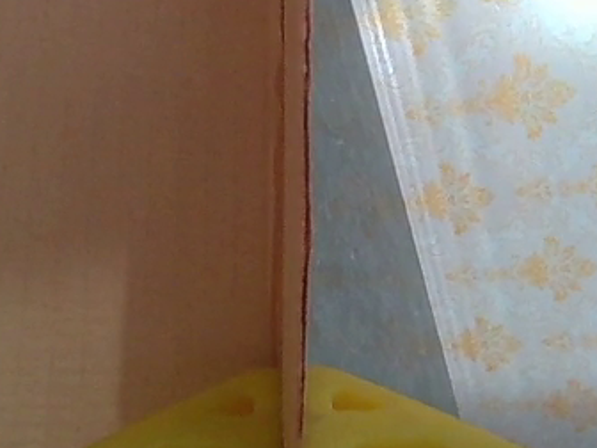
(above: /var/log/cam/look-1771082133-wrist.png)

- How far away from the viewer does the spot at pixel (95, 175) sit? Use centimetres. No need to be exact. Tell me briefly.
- 12 centimetres.
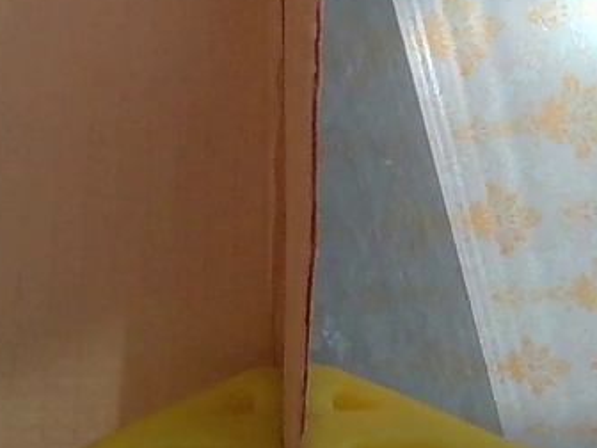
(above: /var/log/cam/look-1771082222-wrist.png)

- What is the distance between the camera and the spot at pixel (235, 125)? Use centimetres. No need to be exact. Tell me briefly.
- Looks like 12 centimetres.
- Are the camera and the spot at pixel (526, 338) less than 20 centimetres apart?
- no
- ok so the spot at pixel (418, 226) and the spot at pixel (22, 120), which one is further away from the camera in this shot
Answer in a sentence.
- It's the spot at pixel (418, 226).
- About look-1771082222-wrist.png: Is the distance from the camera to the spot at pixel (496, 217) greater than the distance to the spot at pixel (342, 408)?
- yes
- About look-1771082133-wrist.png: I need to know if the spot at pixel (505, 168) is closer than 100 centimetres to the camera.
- yes
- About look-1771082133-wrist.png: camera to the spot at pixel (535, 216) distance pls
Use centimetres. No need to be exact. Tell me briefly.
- Around 49 centimetres.
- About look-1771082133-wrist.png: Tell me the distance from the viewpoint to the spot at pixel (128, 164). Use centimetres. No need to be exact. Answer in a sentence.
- The spot at pixel (128, 164) sits about 12 centimetres away.
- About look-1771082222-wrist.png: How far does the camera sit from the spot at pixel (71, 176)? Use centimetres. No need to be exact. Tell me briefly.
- Around 12 centimetres.
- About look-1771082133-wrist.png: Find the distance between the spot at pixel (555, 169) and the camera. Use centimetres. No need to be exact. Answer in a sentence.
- It's about 47 centimetres away.
